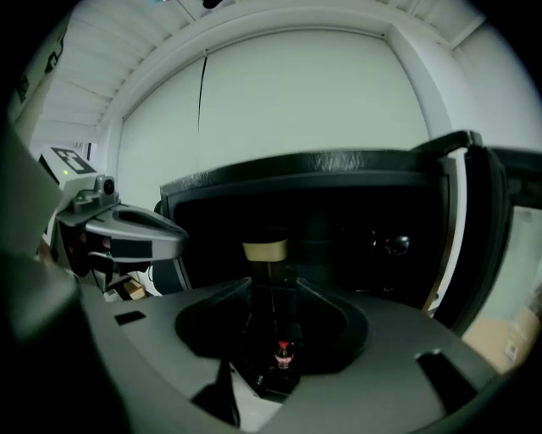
The distance between the lens and the tan cap seen at (264,249) is 10.8 inches.
The distance between the lens and the point at (286,163) is 4.4 inches.
The distance between the lens and the point at (242,124) is 29.0 inches.
The distance between the lens and the point at (235,176) is 5.1 inches.
The distance between the lens and the point at (239,132) is 29.6 inches.
The distance between the lens and the point at (273,182) is 4.7 inches.
The range from the camera to the point at (279,179) is 4.6 inches.
The depth of the point at (233,130) is 29.8 inches.
